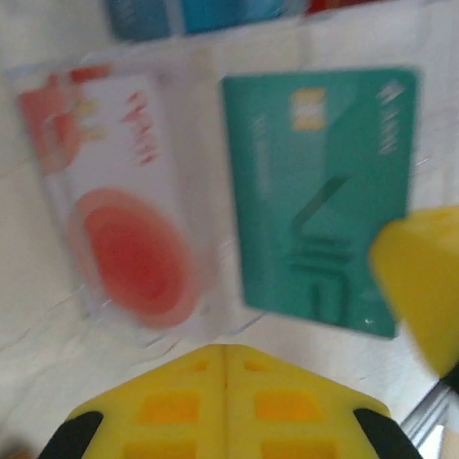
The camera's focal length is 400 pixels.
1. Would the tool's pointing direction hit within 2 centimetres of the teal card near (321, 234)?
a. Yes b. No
b
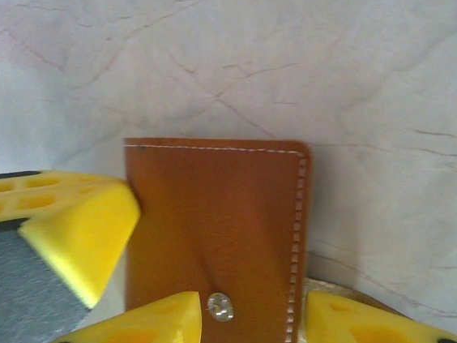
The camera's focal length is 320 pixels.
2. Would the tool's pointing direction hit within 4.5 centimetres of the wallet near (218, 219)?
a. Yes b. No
a
